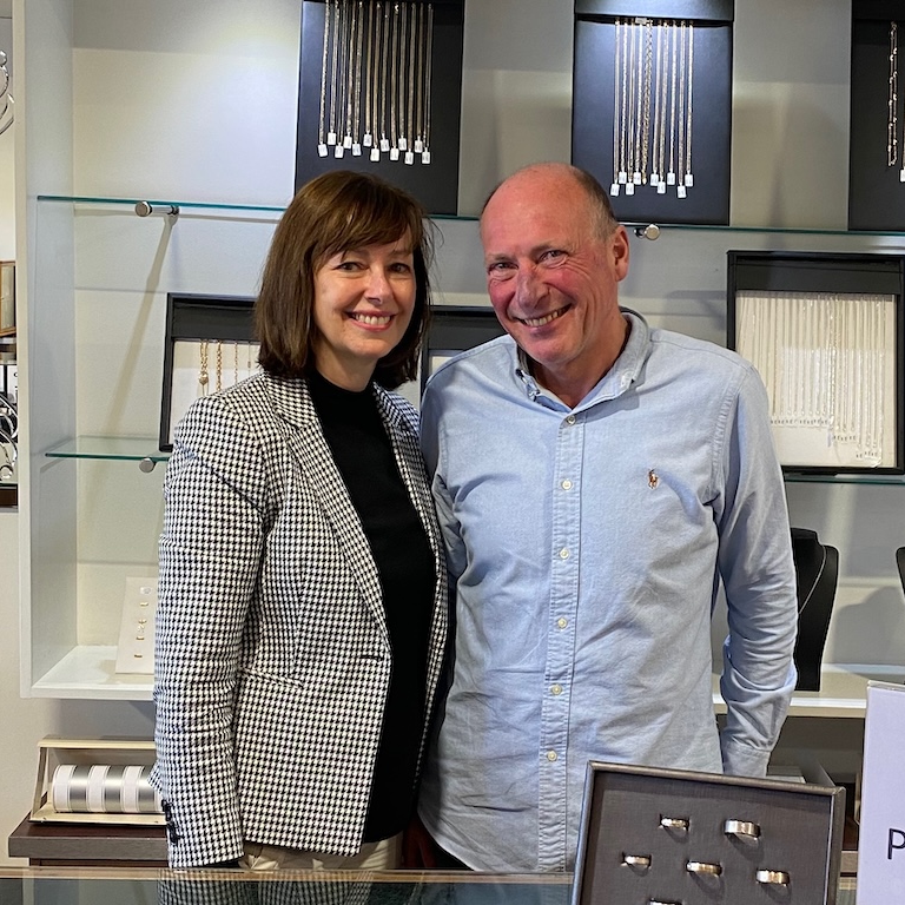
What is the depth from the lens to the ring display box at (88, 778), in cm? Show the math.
Opposite edges: (30, 813), (163, 819)
Physical size parallel to the image plane ≈ 26.2 cm
Size in the image = √((163 - 30)² + (819 - 813)²) = 133 px
Focal length ≈ 1170 px
Depth = focal length · physical size / size in the image = 1170 · 26.2 / 133 = 230.5 cm
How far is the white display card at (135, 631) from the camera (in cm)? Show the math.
Opposite edges: (139, 576), (134, 675)
Physical size parallel to the image plane ≈ 19.6 cm
Size in the image = √((139 - 134)² + (675 - 576)²) = 99 px
Depth = focal length · physical size / size in the image = 1170 · 19.6 / 99 = 231.6 cm
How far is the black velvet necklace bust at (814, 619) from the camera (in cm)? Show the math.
Opposite edges: (814, 530), (818, 691)
Physical size parallel to the image plane ≈ 30.6 cm
Size in the image = √((818 - 814)² + (691 - 530)²) = 161 px
Depth = focal length · physical size / size in the image = 1170 · 30.6 / 161 = 222.4 cm
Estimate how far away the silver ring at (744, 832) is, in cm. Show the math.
Opposite edges: (723, 827), (760, 833)
Physical size parallel to the image plane ≈ 3.0 cm
Size in the image = √((760 - 723)² + (833 - 827)²) = 37 px
Depth = focal length · physical size / size in the image = 1170 · 3.0 / 37 = 94.9 cm
